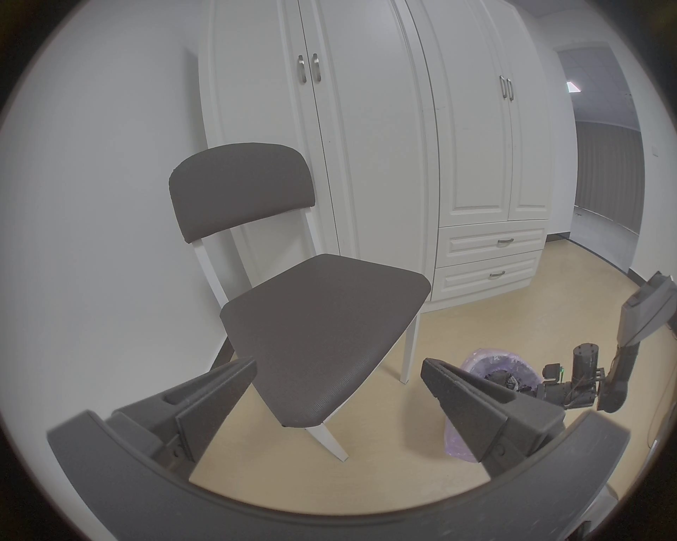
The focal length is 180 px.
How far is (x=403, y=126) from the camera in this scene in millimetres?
484

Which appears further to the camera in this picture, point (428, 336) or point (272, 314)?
point (428, 336)

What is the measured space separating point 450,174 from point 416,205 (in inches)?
7.15

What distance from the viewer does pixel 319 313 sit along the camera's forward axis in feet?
1.092

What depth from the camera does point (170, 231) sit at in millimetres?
533

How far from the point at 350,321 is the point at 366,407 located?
0.439 metres

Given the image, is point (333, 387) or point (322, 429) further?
point (322, 429)

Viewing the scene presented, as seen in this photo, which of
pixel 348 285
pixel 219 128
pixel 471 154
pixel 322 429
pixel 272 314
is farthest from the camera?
pixel 471 154

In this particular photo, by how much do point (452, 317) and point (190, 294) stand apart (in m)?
1.185

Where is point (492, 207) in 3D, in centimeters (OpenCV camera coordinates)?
(67.0, -27.2, 61.2)

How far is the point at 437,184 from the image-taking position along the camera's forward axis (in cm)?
57.7

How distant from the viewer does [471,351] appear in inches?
24.22

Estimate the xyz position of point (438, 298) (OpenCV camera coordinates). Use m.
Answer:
(0.499, 0.132, 0.818)

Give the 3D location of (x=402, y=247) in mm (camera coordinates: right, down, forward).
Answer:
(260, -92, 691)

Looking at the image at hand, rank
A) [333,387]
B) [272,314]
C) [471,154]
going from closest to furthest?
[333,387]
[272,314]
[471,154]

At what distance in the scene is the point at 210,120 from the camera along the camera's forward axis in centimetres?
43.5

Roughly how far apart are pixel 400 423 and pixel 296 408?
0.481m

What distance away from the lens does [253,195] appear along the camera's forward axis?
1.360 feet

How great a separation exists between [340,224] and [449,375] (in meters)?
0.616

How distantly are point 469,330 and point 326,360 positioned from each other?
0.800 metres

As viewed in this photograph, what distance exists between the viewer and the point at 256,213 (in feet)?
1.412

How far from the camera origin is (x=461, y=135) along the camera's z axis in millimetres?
486

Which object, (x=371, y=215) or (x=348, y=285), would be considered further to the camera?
(x=371, y=215)
